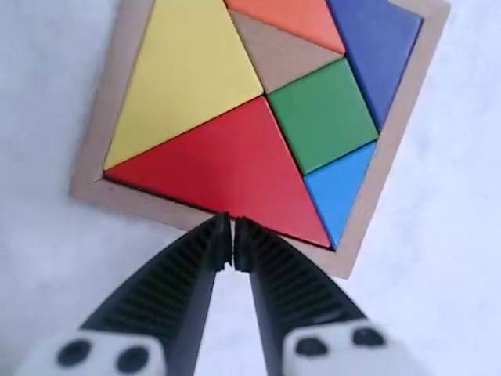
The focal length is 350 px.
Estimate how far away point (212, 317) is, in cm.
15.6
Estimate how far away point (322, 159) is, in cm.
15.1
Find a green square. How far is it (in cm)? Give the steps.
Location: (321, 113)
Endpoints: (305, 75), (342, 155)
Apparent size = √((342 − 305)² + (155 − 75)²) = 88 px
Actual size ≈ 3.7 cm
Depth = focal length × actual size ÷ apparent size = 350 × 3.7 ÷ 88 = 14.7 cm
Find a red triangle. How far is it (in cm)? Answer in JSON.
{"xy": [226, 168], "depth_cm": 15.0}
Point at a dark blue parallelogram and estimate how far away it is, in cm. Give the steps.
Location: (376, 47)
Endpoints: (352, 66), (414, 43)
Apparent size = √((414 − 352)² + (66 − 43)²) = 66 px
Actual size ≈ 2.9 cm
Depth = focal length × actual size ÷ apparent size = 350 × 2.9 ÷ 66 = 15.4 cm
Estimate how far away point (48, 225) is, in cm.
14.8
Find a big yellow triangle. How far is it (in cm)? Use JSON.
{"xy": [183, 78], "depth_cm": 14.5}
